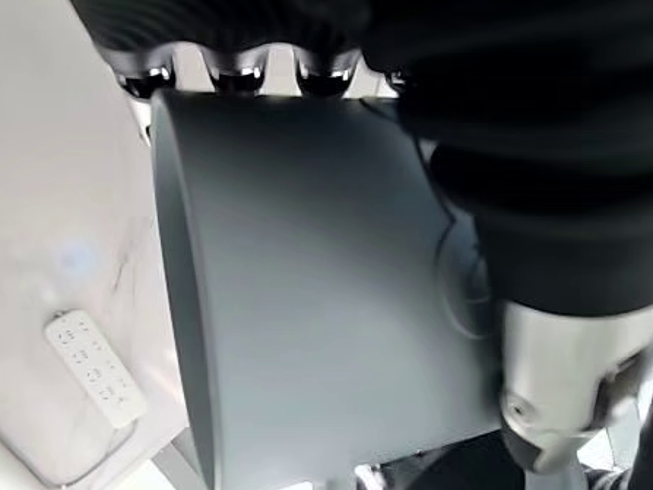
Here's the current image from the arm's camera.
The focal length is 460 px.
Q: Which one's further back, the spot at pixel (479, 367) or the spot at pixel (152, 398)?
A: spot at pixel (152, 398)
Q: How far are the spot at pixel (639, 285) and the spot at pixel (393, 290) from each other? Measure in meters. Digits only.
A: 0.036
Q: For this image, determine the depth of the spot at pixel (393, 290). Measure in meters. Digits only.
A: 0.083
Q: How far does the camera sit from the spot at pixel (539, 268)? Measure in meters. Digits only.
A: 0.065
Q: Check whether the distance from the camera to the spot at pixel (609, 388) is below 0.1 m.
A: Yep
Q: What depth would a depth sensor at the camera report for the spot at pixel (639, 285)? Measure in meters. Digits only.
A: 0.064
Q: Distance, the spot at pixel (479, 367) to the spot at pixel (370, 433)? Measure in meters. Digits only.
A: 0.026
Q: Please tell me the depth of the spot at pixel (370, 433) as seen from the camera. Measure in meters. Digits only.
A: 0.083
